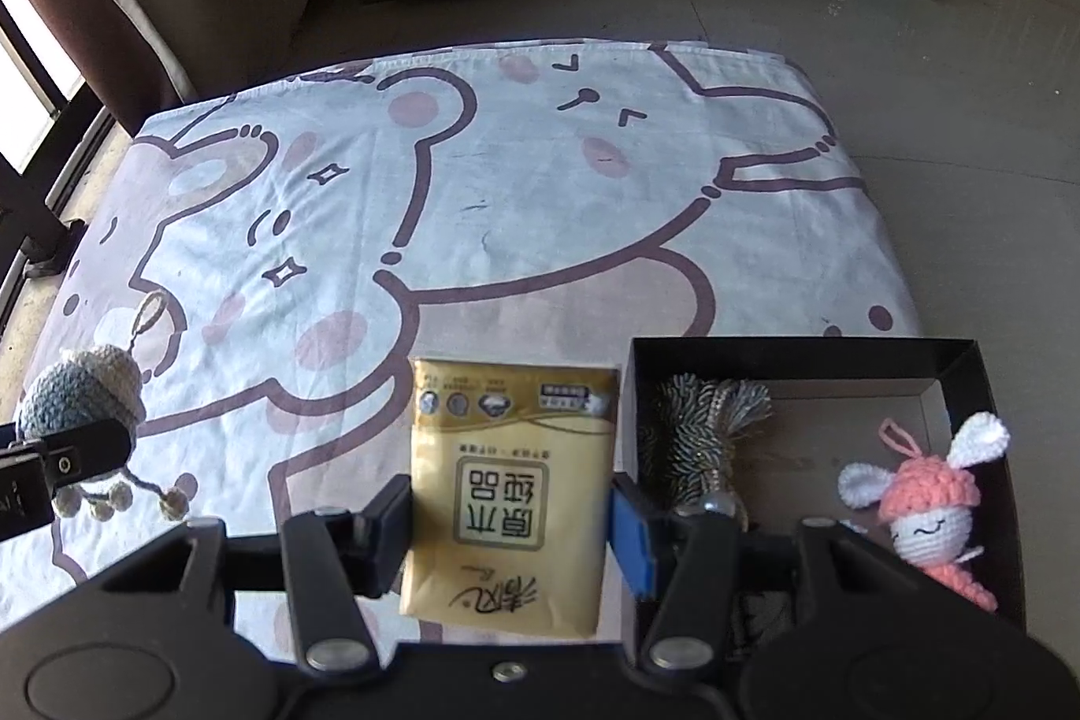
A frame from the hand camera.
Q: Relative to the yellow tissue pack, which way is the black box at (833, 391) in the photo: right or left?
A: Right
Q: To get to the pink crochet bunny, what vertical direction in the photo does the blue crochet toy need to move in?
A: Down
Q: i need to know: does the yellow tissue pack go farther from the camera or closer to the camera when it's moved to the pink crochet bunny?
A: Farther
Q: In the robot's view, is the yellow tissue pack wider than 0.02 metres? (Y/N)
A: Y
Q: The pink crochet bunny doesn't move. Which way, right or left, does the blue crochet toy need to travel in the image to reach it?
A: Right
Q: Answer farther or closer: relative to the camera, which way must the blue crochet toy move to reach the black box at (833, 391)?
A: Farther
